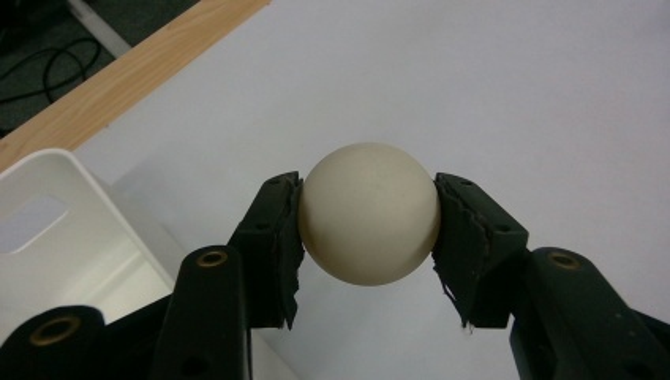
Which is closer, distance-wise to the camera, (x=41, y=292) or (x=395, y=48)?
(x=41, y=292)

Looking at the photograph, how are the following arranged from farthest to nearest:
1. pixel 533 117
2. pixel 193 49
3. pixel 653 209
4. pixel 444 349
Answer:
pixel 193 49
pixel 533 117
pixel 653 209
pixel 444 349

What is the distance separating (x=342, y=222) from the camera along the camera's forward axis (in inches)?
3.33

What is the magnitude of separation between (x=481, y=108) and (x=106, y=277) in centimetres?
31.1

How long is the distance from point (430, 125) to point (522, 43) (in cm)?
12.4

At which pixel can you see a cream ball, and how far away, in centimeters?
[368,214], 8.3 centimeters

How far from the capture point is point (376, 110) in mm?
287

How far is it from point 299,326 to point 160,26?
149.3 cm

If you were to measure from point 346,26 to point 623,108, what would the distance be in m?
0.244

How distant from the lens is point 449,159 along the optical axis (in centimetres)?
26.1

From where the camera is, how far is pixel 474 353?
0.204 meters

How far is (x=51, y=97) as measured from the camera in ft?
4.042

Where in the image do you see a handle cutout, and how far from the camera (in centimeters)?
[30,227], 26.5 centimeters

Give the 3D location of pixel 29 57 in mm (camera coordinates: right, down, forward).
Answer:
(-1193, -516, 1330)

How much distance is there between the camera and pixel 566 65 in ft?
0.952

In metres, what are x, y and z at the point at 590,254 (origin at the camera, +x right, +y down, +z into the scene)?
(0.167, 0.042, 0.223)

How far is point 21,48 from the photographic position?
4.447 feet

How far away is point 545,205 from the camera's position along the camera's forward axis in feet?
0.785

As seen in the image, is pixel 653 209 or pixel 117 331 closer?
pixel 117 331
